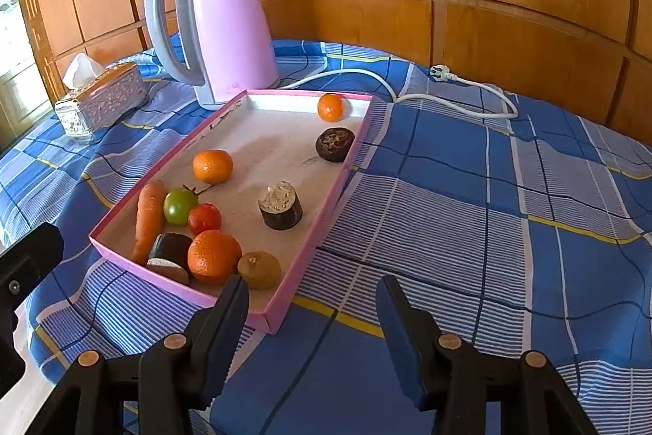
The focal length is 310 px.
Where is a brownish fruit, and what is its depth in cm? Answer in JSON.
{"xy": [261, 269], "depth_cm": 19.4}
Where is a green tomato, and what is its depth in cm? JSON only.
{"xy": [177, 207], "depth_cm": 24.5}
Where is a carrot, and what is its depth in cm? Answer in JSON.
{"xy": [147, 217], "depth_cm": 23.9}
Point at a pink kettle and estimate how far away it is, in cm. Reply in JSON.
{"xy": [214, 28], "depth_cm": 36.2}
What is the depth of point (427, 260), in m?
0.22
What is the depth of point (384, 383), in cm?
15.1
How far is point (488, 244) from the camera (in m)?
0.22
